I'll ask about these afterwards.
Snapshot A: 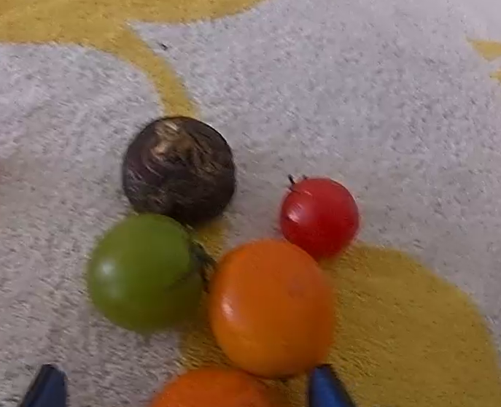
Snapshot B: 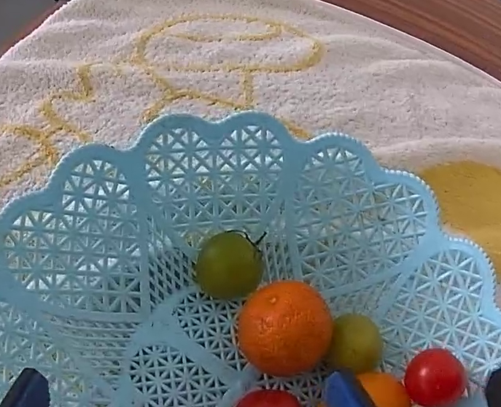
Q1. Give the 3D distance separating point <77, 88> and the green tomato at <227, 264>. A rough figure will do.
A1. 7 inches

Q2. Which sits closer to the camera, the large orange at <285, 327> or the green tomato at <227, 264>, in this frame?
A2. the large orange

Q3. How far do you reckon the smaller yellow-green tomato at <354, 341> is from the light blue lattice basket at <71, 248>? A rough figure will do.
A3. 5 inches

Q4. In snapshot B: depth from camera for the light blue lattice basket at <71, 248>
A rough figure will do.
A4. 7 inches

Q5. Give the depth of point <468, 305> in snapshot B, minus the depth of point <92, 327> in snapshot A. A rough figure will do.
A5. 2 inches

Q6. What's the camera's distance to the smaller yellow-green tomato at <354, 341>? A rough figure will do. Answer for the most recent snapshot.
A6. 7 inches

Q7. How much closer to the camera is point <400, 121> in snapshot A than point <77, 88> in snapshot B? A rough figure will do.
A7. 3 inches

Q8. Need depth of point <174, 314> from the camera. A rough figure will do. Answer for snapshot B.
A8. 8 inches

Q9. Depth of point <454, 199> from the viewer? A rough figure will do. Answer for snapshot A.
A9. 7 inches

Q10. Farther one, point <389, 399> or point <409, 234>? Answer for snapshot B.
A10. point <409, 234>

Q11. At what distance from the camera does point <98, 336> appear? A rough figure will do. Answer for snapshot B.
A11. 7 inches

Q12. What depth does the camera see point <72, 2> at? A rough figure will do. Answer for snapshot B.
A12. 14 inches

